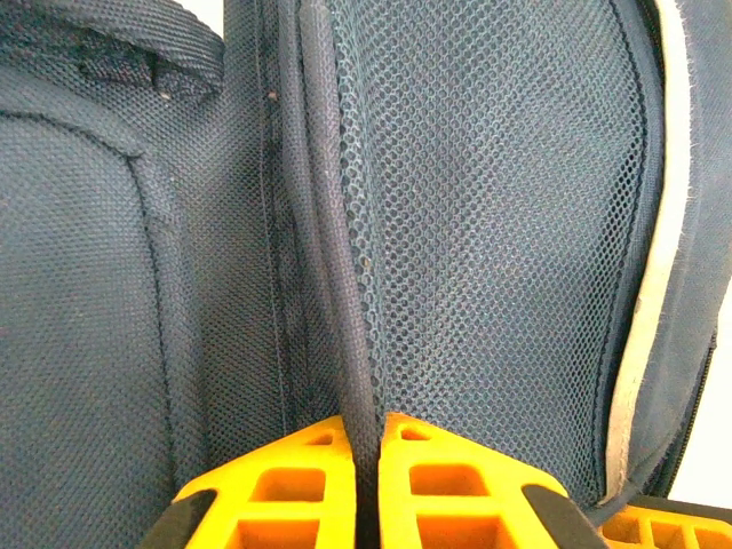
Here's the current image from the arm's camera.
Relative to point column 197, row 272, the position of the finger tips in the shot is lower.
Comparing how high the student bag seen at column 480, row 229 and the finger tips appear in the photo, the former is higher.
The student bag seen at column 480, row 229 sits 0.051 m from the gripper's fingertips.
